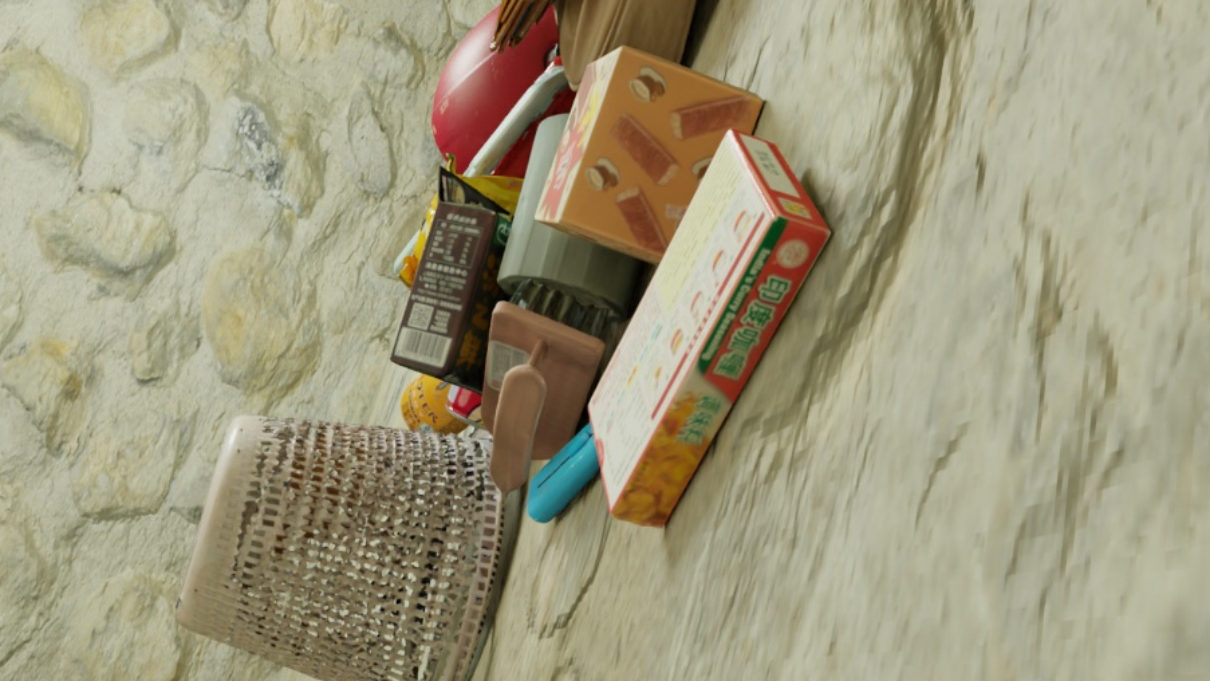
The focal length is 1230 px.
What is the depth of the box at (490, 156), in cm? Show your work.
Edges: (557, 55), (404, 284)
Physical size across the view ≈ 21.5 cm
Size in pixels = sqrt((557 - 404)^2 + (284 - 55)^2) = 275 px
Distance = focal length * physical size / size in pixels = 1230 * 21.5 / 275 = 96.2 cm
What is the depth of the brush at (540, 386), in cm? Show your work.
Edges: (571, 293), (497, 487)
Physical size across the view ≈ 12.1 cm
Size in pixels = sqrt((571 - 497)^2 + (487 - 293)^2) = 208 px
Distance = focal length * physical size / size in pixels = 1230 * 12.1 / 208 = 71.6 cm
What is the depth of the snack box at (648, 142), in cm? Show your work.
Edges: (681, 65), (612, 250)
Physical size across the view ≈ 10.3 cm
Size in pixels = sqrt((681 - 612)^2 + (250 - 65)^2) = 197 px
Distance = focal length * physical size / size in pixels = 1230 * 10.3 / 197 = 64.3 cm
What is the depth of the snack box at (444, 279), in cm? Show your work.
Edges: (467, 180), (423, 374)
Physical size across the view ≈ 12.6 cm
Size in pixels = sqrt((467 - 423)^2 + (374 - 180)^2) = 199 px
Distance = focal length * physical size / size in pixels = 1230 * 12.6 / 199 = 77.9 cm
